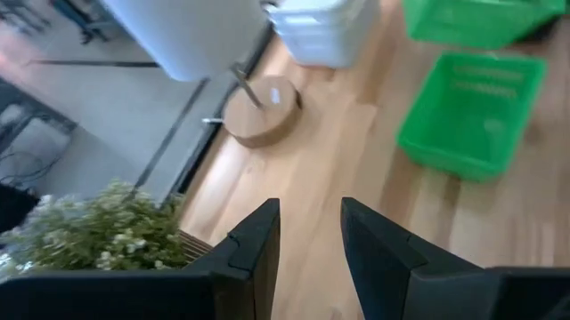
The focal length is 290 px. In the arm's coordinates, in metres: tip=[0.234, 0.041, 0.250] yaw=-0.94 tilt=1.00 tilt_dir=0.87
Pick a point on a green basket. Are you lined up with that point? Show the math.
Green basket: at (464, 124)
Spot straight below the gripper: (385, 310)
Offset right in the picture ~ 0.146 m
Offset up in the picture ~ 0.214 m
Picture right, in the arm's axes = (cos(yaw), sin(yaw)) = (cos(-0.94), sin(-0.94)) = (0.590, -0.808)
Picture up, in the arm's axes = (-sin(yaw), cos(yaw)) = (0.808, 0.590)
Move = offset right * picture right + offset up * picture up = 0.146 * (0.590, -0.808) + 0.214 * (0.808, 0.590) = (0.259, 0.008) m
New position = tip + move = (0.234, 0.041) + (0.259, 0.008) = (0.493, 0.049) m
Distance to move = sqrt(0.259**2 + 0.008**2) = 0.259 m
Lined up (within 0.02 m)? 0.259 >= 0.02, so no
